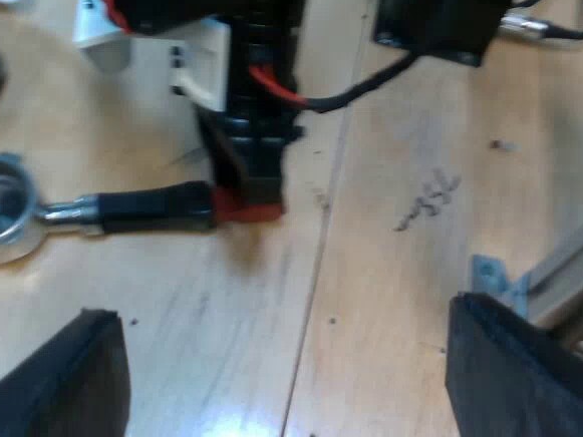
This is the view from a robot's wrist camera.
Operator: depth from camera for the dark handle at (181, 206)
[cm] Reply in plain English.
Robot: The camera is separated from the dark handle at (181, 206) by 37.9 cm.
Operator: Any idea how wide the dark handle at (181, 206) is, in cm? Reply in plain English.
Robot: Width-wise, the dark handle at (181, 206) comes in at 2.5 cm.
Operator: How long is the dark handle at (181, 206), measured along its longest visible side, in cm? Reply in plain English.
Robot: End to end, the dark handle at (181, 206) spans about 6.8 cm.
